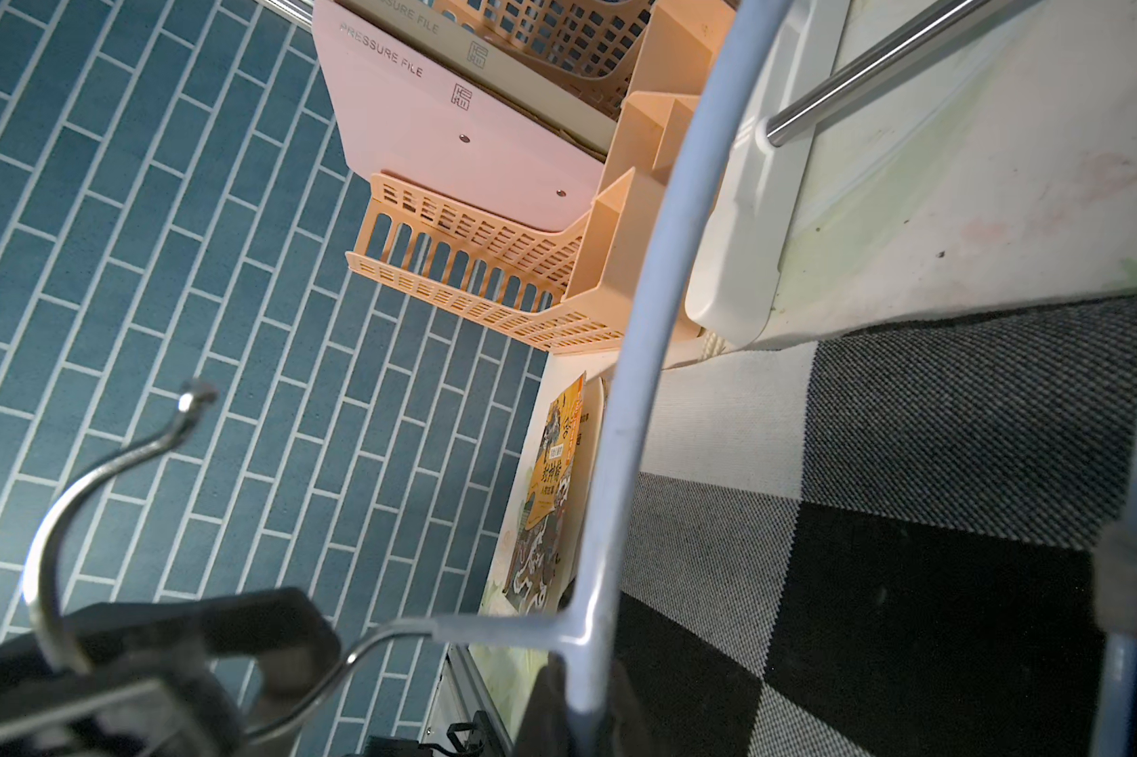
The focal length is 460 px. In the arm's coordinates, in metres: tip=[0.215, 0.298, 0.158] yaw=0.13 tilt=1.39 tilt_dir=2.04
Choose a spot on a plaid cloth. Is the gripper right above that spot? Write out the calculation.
Plaid cloth: at (885, 481)
Where the gripper would land: (923, 740)
Gap right in the image ≈ 0.023 m (measured parallel to the ground, though from here the point appears left of the landing spot)
Gap up in the image ≈ 0.076 m
Image right, in the arm's axes = (cos(yaw), sin(yaw)) = (cos(0.13), sin(0.13)) = (0.992, 0.130)
Image up, in the arm's axes = (-sin(yaw), cos(yaw)) = (-0.130, 0.992)
Move = gap right · image right + gap up · image up = 0.023 · (0.992, 0.130) + 0.076 · (-0.130, 0.992) = (0.013, 0.078) m
Target = tip + move = (0.215, 0.298) + (0.013, 0.078) = (0.228, 0.376) m
Distance to move = √(0.013² + 0.078²) = 0.079 m
Lined up (within 0.02 m)? 0.079 ≥ 0.02, so no
